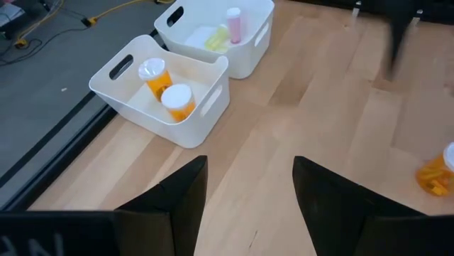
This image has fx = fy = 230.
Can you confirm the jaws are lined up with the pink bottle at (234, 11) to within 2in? No.
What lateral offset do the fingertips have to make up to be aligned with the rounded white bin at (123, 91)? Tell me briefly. Around 7.9in left.
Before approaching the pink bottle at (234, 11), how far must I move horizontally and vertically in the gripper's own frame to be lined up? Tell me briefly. It's 0.1in left and 4.7in up.
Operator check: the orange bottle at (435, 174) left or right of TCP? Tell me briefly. Right, that's it.
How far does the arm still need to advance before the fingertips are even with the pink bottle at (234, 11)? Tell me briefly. About 15.4in, forward only.
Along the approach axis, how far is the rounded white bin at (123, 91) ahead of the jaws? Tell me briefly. Something like 12.3in.
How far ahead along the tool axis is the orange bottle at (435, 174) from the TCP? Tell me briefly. Close to 5.3in.
